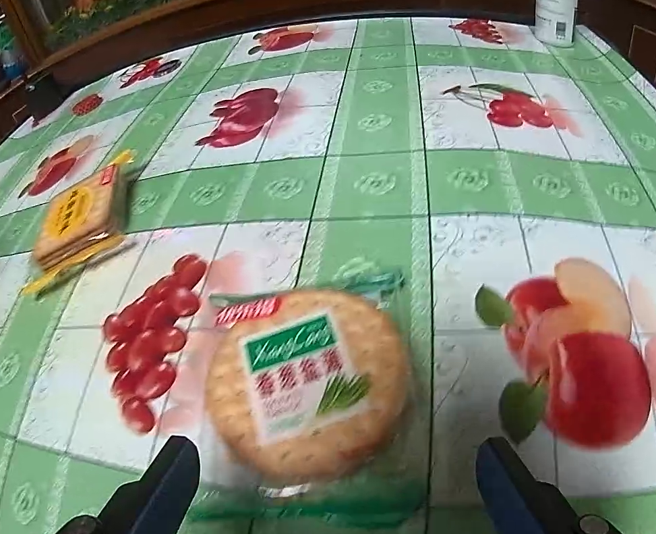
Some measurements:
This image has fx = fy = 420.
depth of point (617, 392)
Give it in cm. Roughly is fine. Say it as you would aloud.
thirteen centimetres
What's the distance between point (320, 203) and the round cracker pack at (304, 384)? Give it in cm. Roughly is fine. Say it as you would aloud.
eleven centimetres
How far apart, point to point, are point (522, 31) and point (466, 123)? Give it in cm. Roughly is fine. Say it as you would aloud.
twenty-five centimetres
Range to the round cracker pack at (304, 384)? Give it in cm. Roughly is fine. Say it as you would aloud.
thirteen centimetres
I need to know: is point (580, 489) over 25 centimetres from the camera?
no
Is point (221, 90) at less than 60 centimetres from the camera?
yes
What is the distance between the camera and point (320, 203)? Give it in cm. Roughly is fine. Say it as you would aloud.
twenty-two centimetres
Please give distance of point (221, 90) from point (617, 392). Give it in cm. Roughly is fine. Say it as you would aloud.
thirty-seven centimetres
